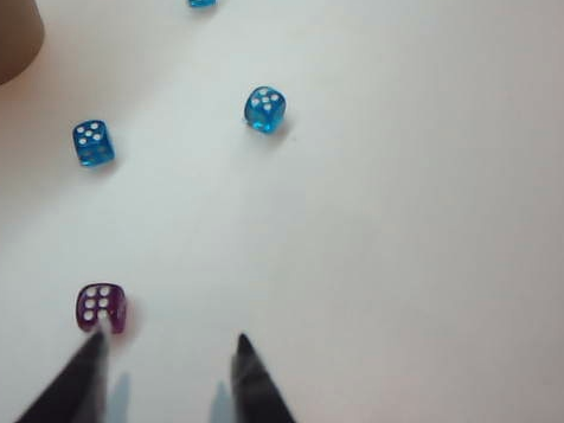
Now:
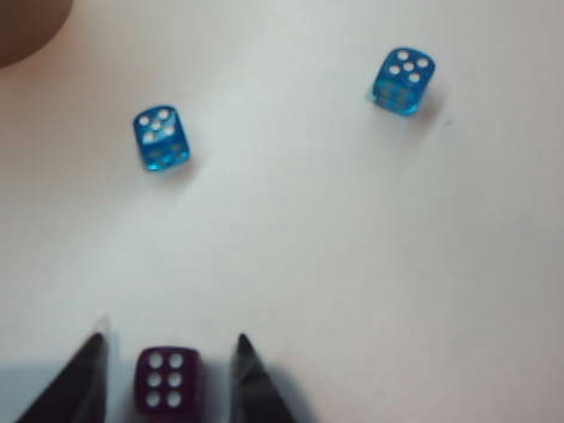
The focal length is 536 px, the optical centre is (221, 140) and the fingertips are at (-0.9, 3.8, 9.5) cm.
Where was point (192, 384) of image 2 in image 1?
[116, 305]
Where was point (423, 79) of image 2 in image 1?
[273, 109]
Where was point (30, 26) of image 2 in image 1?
[5, 59]
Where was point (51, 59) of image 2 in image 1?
[23, 85]
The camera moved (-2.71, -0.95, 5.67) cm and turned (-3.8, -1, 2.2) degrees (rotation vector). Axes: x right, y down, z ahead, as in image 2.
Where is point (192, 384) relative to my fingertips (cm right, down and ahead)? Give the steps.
Match in image 1: (116, 305)
Lens distortion: small
Without the rotation = (116, 305) rotated by (3.8, 1, -2.2) degrees = (133, 270)
Disparity in y = 270 − 384 = -114 px
Pixels from centre = 270 − 140 = 130 px
Depth = (focal length × move down − pixels from centre × move ahead) ÷ disparity = (536 × (-0.95) − 130 × 5.67) ÷ (-114) = (-509.2 − 737.1) ÷ (-114) = -1246.3 ÷ (-114) = 10.9 cm
Right of the camera = (x − centre x) × depth ÷ focal length = (192 − 221) × 10.9 ÷ 536 = -0.6 cm
Down from the camera = (y − centre y) × depth ÷ focal length = (384 − 140) × 10.9 ÷ 536 = 5.0 cm
From the fingertips = (right, down, depth) − fingertips = (-0.6, 5.0, 10.9) − (-0.9, 3.8, 9.5) = (0.3, 1.2, 1.4) cm
Between the fingers? maybe
